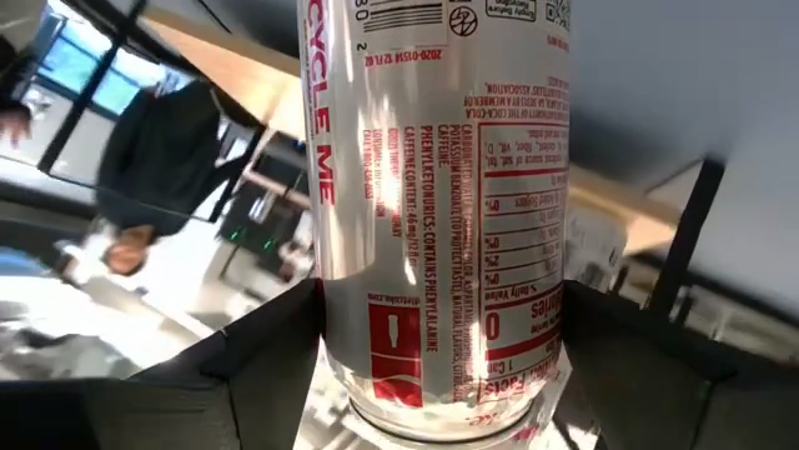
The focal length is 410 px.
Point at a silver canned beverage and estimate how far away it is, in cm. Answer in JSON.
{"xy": [437, 74], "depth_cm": 7.3}
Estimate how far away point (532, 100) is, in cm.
7.8
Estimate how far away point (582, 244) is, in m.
0.25
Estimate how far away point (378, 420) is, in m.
0.09
